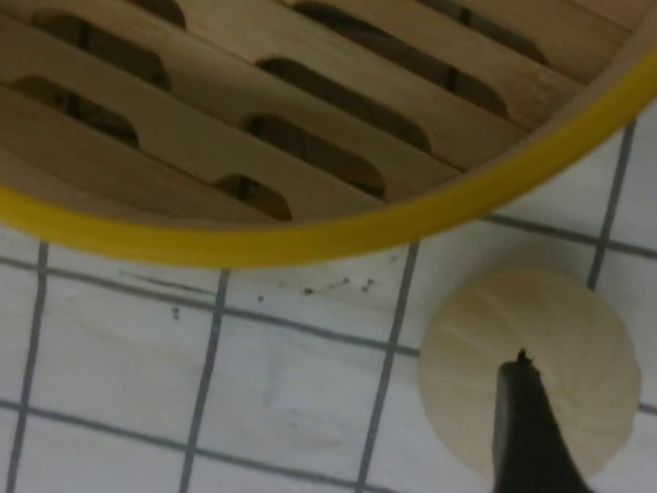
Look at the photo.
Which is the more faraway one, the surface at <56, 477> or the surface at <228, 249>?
surface at <56, 477>
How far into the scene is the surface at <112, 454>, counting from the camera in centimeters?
19.6
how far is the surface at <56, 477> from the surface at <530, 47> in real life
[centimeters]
17.6
